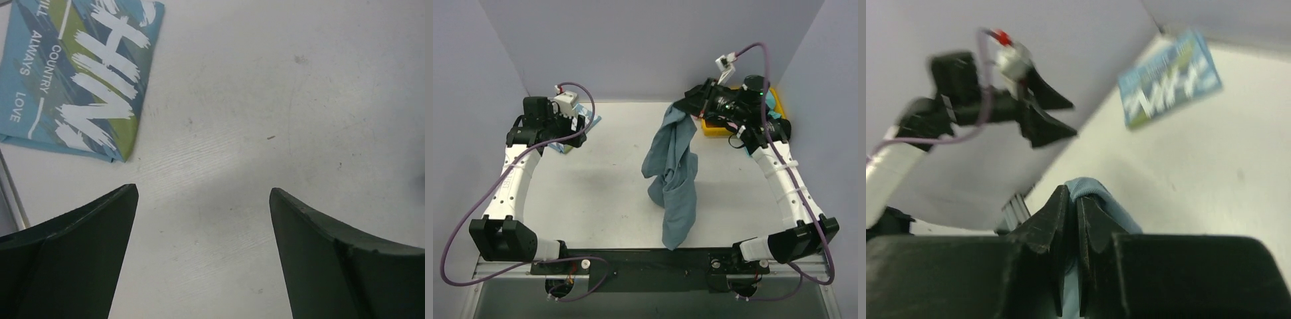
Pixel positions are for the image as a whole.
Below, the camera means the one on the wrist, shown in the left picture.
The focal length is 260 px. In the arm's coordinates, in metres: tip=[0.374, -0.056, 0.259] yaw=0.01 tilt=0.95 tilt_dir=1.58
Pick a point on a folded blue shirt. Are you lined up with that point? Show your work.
Folded blue shirt: at (80, 73)
Spot straight below the gripper: (210, 184)
Offset right in the picture ≈ -0.193 m
Offset up in the picture ≈ 0.161 m
Picture right, in the arm's axes = (cos(yaw), sin(yaw)) = (cos(0.01), sin(0.01)) = (1.000, 0.010)
Picture up, in the arm's axes = (-sin(yaw), cos(yaw)) = (-0.010, 1.000)
Move = offset right · picture right + offset up · picture up = -0.193 · (1.000, 0.010) + 0.161 · (-0.010, 1.000) = (-0.195, 0.159) m
Target = tip + move = (0.374, -0.056) + (-0.195, 0.159) = (0.179, 0.103) m
Length of the move = √((-0.195)² + 0.159²) = 0.252 m
Lined up (within 0.02 m)? 0.252 ≥ 0.02, so no
